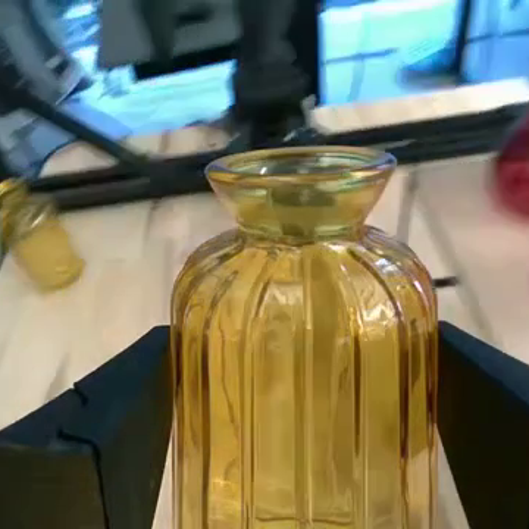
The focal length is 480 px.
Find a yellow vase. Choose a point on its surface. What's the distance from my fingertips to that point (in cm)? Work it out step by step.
Where the fingertips would meet: at (299, 346), depth ~ 10.9 cm
Yellow vase: at (303, 338), depth ~ 7.9 cm
Forward = object depth - fingertip depth = 7.9 - 10.9 = -3.0 cm
Right of the fingertips ~ -0.2 cm
Down from the fingertips ~ -0.6 cm
Distance = sqrt(forward**2 + right**2 + down**2) = sqrt((-3.0)**2 + (-0.2)**2 + (-0.6)**2) = 3.1 cm
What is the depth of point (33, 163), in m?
0.708
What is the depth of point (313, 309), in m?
0.080
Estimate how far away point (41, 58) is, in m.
1.682
